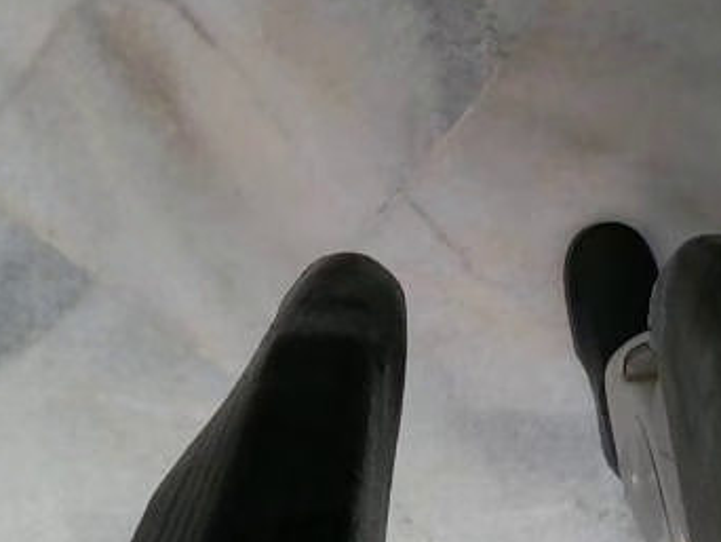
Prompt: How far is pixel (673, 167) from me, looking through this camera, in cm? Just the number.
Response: 62.1

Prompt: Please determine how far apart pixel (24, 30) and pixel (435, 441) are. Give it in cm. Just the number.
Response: 45.0

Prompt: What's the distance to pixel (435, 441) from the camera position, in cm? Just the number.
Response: 67.0

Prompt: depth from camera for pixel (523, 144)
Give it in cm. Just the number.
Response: 64.0

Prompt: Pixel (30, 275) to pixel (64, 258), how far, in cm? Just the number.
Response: 3.1

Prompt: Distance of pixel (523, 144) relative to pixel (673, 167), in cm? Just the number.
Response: 11.3

